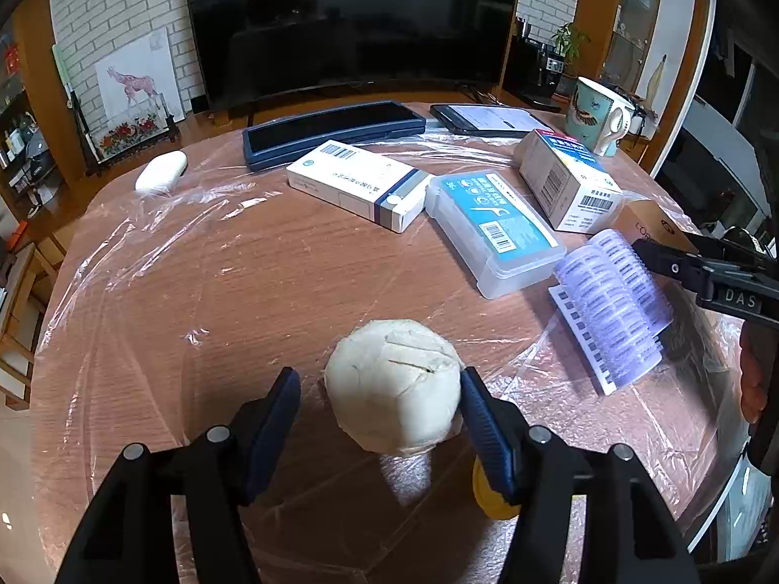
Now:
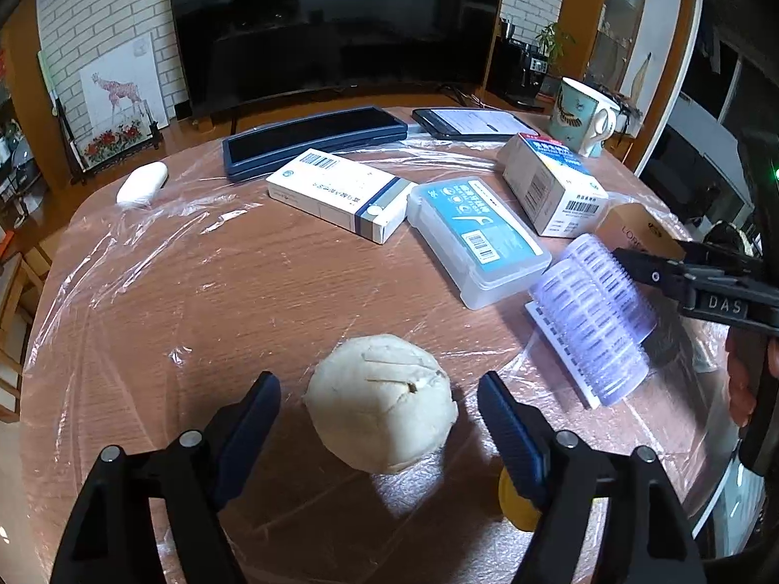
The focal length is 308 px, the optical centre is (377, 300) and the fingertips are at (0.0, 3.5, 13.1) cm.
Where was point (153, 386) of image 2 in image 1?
[168, 367]
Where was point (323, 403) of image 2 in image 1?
[342, 383]
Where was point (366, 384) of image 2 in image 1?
[386, 365]
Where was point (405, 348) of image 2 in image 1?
[426, 335]
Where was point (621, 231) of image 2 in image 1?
[635, 227]
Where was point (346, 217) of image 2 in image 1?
[365, 206]
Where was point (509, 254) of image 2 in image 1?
[525, 245]
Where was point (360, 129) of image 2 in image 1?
[378, 122]
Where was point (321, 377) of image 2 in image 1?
[341, 358]
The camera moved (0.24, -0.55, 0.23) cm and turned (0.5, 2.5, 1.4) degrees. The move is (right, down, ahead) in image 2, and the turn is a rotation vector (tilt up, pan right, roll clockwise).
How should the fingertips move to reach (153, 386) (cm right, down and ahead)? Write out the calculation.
Match in image 1: (168, 367)
Lens distortion: too large to triangulate
Estimated depth ~ 12.3 cm
Right of the camera ~ -11.6 cm
Down from the camera ~ 4.4 cm
Offset = (right, down, depth) - fingertips = (-11.6, 4.4, 12.3) - (0.0, 3.5, 13.1) = (-11.6, 0.9, -0.8) cm
Between the fingers? no
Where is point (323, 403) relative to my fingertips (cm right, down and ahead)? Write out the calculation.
Match in image 1: (342, 383)
Lens distortion: too large to triangulate
Estimated depth ~ 11.1 cm
Right of the camera ~ -2.1 cm
Down from the camera ~ 3.9 cm
Offset = (right, down, depth) - fingertips = (-2.1, 3.9, 11.1) - (0.0, 3.5, 13.1) = (-2.1, 0.4, -2.0) cm
Between the fingers? maybe
